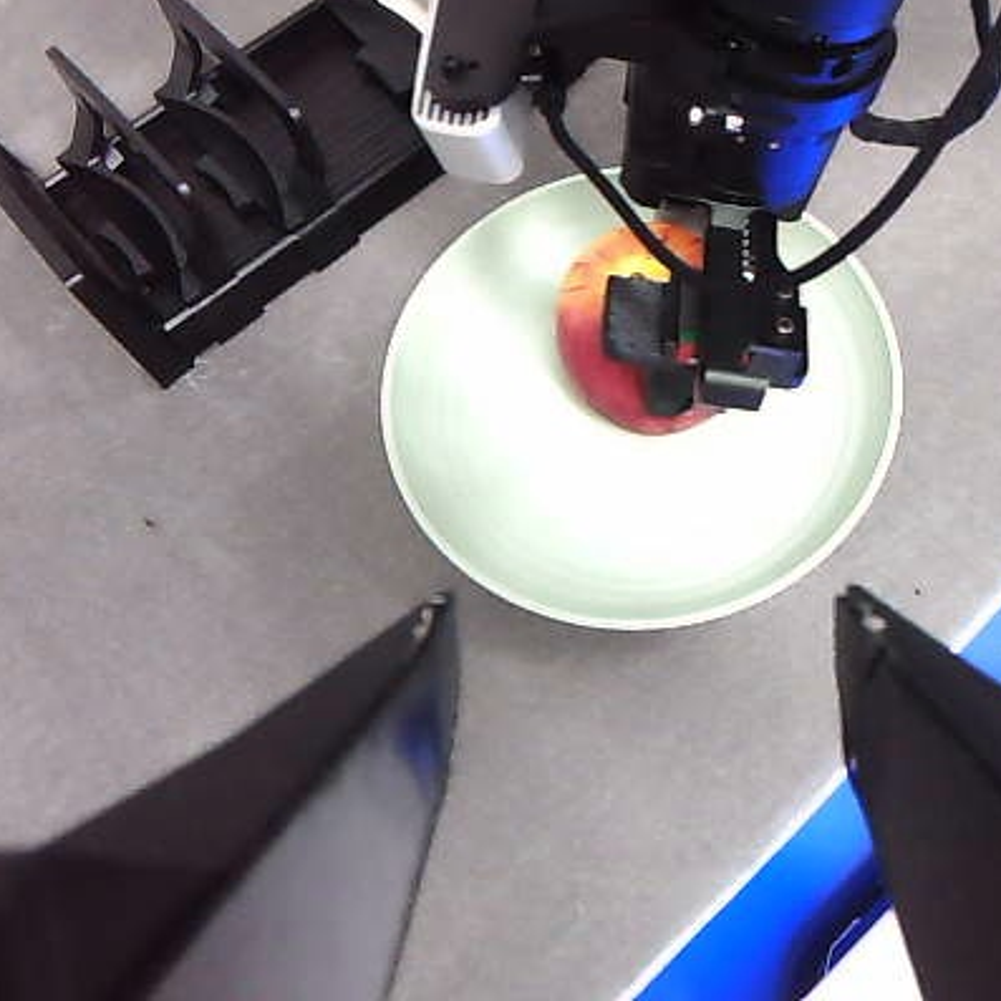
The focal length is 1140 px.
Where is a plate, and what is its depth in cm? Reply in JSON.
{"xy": [583, 523], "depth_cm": 44.0}
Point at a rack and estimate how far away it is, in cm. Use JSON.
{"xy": [205, 144], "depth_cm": 51.8}
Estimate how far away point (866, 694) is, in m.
0.12
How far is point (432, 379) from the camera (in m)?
0.46
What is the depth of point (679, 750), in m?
0.41
